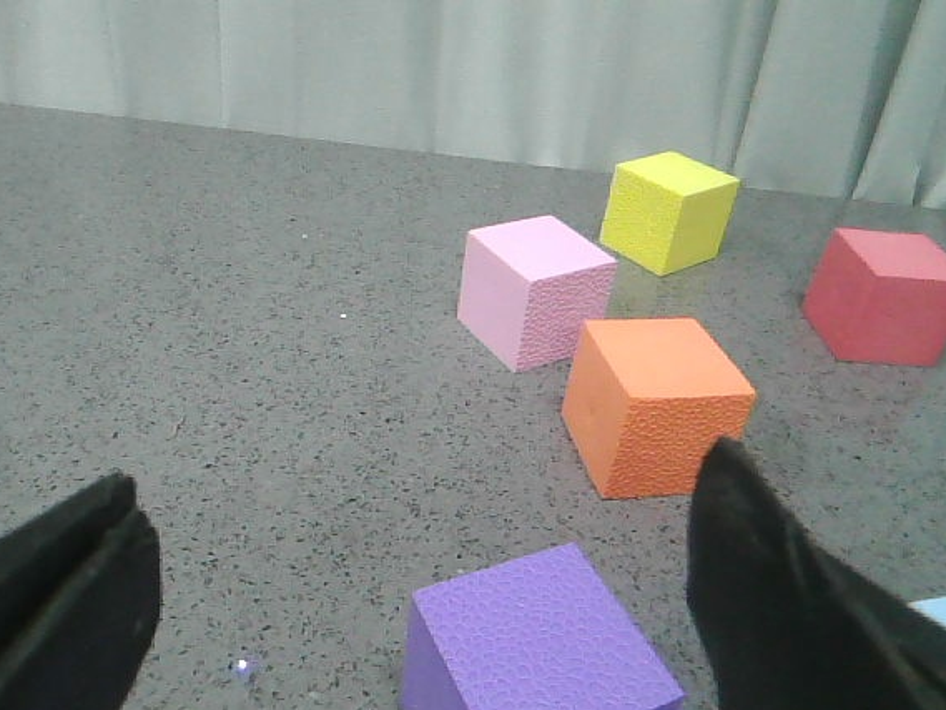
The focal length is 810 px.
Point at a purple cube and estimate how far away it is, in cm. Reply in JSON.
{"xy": [537, 694], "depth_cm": 22.6}
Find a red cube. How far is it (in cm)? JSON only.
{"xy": [888, 295], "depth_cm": 46.7}
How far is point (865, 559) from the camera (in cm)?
36.2
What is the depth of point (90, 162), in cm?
62.5
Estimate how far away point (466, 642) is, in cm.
23.7
